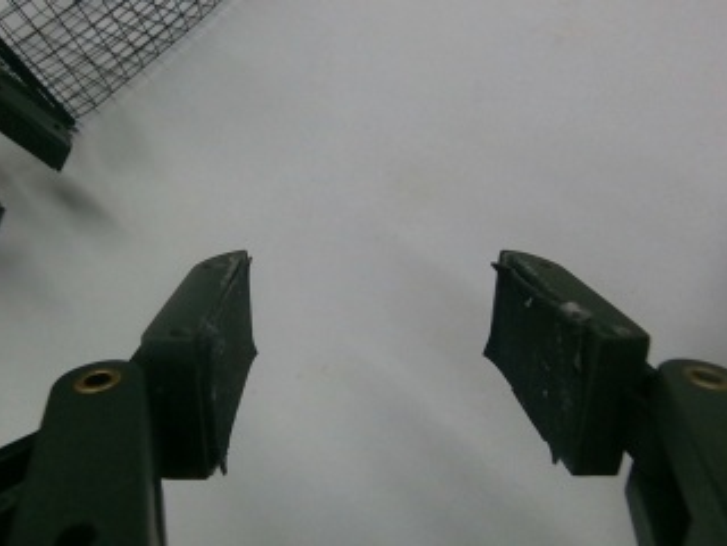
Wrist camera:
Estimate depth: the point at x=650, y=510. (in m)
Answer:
0.068 metres.
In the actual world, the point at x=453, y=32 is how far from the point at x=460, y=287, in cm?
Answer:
~16.1 centimetres
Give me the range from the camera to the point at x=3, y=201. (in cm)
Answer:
It's roughly 28.9 centimetres from the lens.
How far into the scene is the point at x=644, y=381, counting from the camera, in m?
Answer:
Somewhere near 0.075 metres.
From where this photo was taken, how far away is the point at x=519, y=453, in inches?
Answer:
Maybe 6.6 inches.
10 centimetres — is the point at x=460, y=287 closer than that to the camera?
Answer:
No
